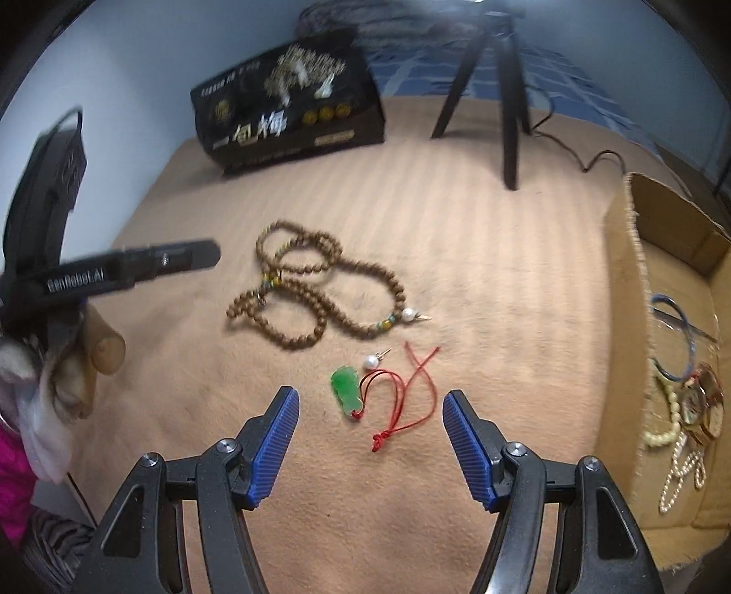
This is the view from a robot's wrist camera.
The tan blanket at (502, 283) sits 17.9 cm from the camera.
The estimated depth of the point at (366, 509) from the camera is 13.6 cm.
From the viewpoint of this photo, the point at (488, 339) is 16.5 cm away.
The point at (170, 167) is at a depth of 44.1 cm.
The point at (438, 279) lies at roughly 19.2 cm from the camera.
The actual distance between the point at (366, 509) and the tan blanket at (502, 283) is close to 17.0 cm.
